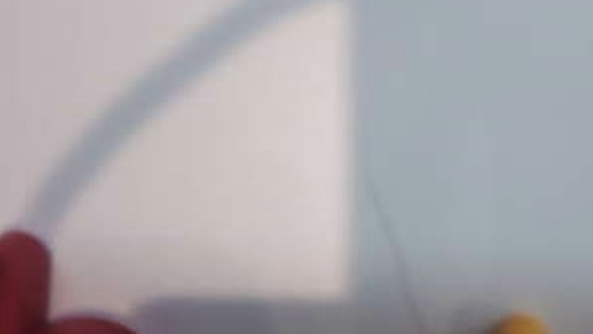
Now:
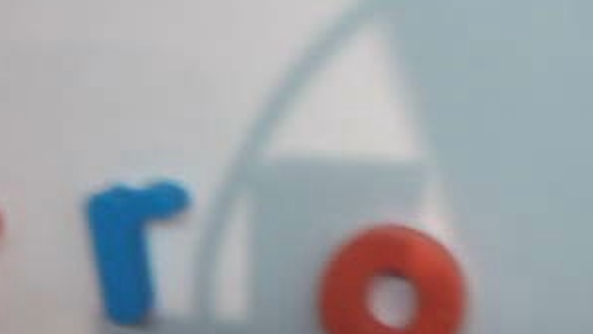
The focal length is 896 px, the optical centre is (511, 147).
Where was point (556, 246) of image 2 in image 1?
out of view
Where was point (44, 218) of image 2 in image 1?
out of view
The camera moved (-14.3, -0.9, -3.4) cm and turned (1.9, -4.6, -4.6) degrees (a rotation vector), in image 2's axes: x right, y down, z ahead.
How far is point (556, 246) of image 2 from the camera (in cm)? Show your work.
Same point in image 1: out of view, so can't triangulate
Depth: about 15.0 cm
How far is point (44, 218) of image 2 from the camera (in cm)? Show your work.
Same point in image 1: out of view, so can't triangulate
Depth: about 16.1 cm
